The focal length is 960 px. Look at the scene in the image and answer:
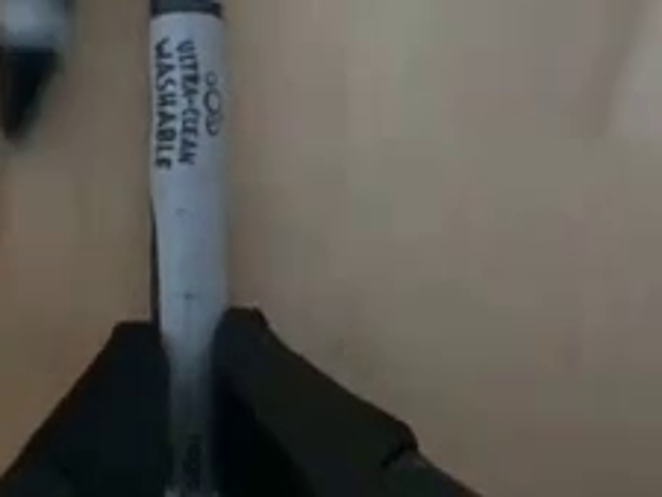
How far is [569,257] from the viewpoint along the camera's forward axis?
0.109 meters

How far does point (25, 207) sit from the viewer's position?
0.332 feet

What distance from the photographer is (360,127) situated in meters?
0.106

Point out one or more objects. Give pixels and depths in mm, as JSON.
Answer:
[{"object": "grey crayon", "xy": [183, 172], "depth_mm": 99}, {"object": "bench", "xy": [584, 136], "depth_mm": 110}]

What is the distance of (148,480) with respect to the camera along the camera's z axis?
68 mm

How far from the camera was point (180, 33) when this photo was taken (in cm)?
10.0

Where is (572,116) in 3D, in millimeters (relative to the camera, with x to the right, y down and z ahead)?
(25, -14, 109)

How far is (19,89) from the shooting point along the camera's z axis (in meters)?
0.098

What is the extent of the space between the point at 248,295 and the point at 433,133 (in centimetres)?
2.7

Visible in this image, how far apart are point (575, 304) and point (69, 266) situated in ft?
0.178

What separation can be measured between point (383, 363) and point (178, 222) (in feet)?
0.089

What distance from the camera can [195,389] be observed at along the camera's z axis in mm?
98

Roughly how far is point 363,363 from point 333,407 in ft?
0.070

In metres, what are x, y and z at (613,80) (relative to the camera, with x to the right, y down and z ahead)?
(0.029, -0.018, 0.110)

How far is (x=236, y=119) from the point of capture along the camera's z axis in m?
0.104
